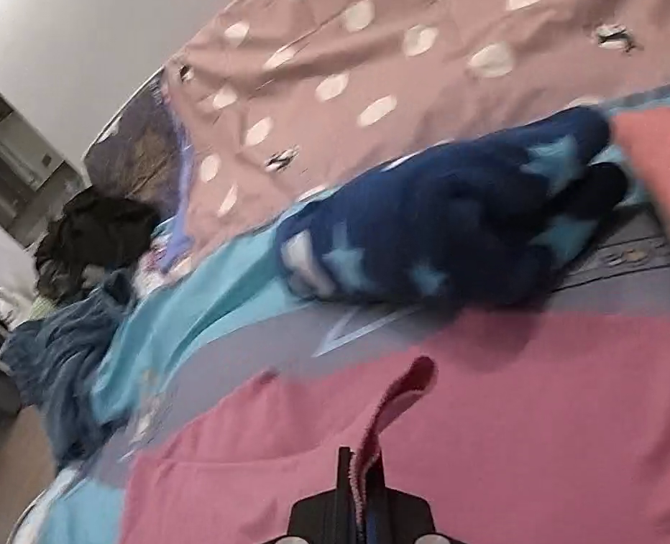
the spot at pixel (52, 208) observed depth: 314.3 centimeters
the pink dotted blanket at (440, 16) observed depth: 68.3 centimeters
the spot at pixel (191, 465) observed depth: 33.6 centimeters
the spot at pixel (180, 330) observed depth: 70.1 centimeters
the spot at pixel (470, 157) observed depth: 23.5 centimeters
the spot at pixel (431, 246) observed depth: 23.4 centimeters
